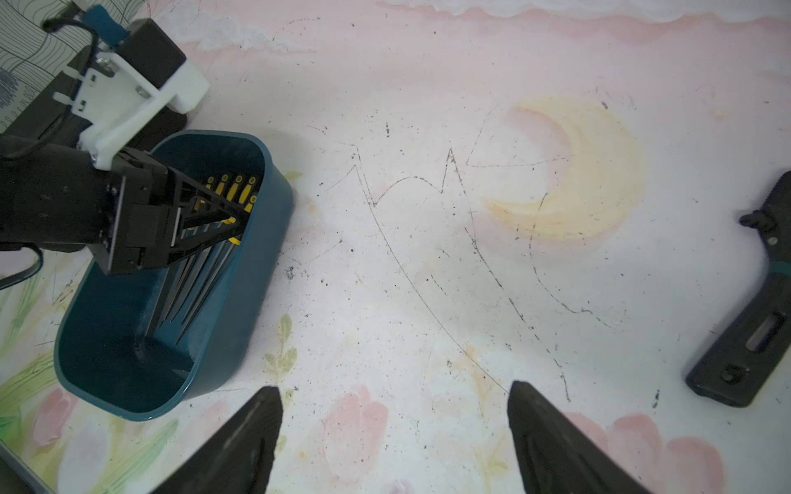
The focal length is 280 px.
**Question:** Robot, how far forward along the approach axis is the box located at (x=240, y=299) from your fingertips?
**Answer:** 138 millimeters

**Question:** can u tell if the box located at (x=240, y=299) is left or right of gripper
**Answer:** Left

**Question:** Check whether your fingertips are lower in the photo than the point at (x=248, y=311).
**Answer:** Yes

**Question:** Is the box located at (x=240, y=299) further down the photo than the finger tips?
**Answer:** No

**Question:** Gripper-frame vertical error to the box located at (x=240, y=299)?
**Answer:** Down: 67 millimeters

